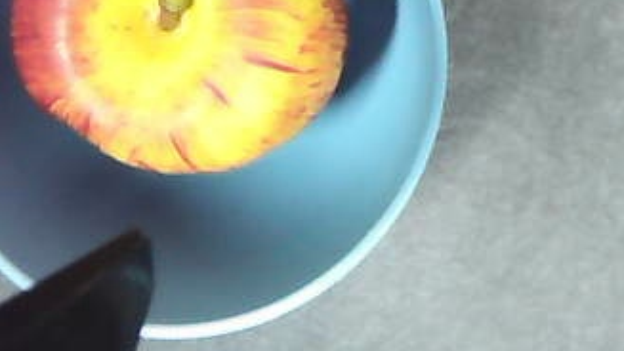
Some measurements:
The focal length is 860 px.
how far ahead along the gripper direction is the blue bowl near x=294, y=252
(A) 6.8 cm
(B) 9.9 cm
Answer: (A) 6.8 cm
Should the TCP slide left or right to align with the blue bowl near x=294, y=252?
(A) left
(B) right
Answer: (A) left
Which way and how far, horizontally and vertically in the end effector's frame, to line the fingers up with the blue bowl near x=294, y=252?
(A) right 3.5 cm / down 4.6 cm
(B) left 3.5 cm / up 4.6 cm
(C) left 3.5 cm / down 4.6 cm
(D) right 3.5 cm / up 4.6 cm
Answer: (C) left 3.5 cm / down 4.6 cm
